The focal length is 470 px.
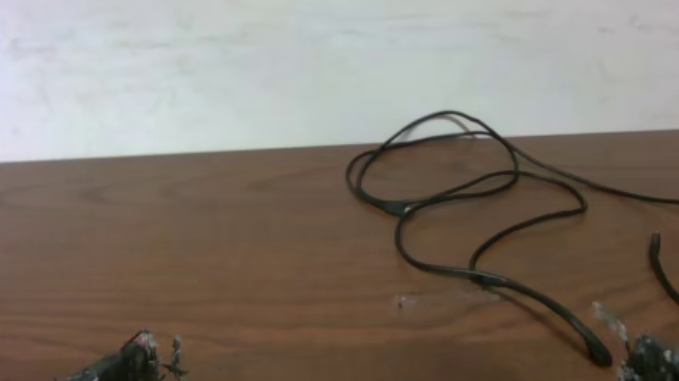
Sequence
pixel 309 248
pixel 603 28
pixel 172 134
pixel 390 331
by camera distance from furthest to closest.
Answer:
pixel 172 134 → pixel 603 28 → pixel 309 248 → pixel 390 331

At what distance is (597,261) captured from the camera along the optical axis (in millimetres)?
368

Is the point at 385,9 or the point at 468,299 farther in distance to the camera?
the point at 385,9

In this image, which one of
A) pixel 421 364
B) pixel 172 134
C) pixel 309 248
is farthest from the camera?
pixel 172 134

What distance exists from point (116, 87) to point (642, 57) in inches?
25.48

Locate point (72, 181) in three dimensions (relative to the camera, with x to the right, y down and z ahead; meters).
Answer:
(-0.319, -0.010, 0.592)

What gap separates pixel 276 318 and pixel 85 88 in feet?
1.420

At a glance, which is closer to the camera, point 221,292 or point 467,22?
point 221,292

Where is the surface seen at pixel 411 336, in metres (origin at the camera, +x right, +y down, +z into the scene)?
(0.050, 0.102, 0.318)

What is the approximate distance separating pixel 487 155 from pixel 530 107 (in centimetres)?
9.2

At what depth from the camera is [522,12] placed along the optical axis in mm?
535

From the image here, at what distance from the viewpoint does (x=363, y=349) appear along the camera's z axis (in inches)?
12.30

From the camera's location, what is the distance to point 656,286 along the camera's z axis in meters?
0.335

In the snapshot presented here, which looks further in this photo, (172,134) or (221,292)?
(172,134)

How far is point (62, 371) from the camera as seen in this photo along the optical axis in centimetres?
32.4

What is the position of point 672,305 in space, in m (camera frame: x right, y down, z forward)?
(0.243, 0.084, 0.317)

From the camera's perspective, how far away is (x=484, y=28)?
54.6 centimetres

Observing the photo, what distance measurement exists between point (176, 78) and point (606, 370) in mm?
547

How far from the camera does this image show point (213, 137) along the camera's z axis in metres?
0.631

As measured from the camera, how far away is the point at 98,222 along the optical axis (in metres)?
0.499

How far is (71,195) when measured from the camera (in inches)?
22.09

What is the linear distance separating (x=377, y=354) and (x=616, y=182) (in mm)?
341

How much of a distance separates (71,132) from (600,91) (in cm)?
68.0
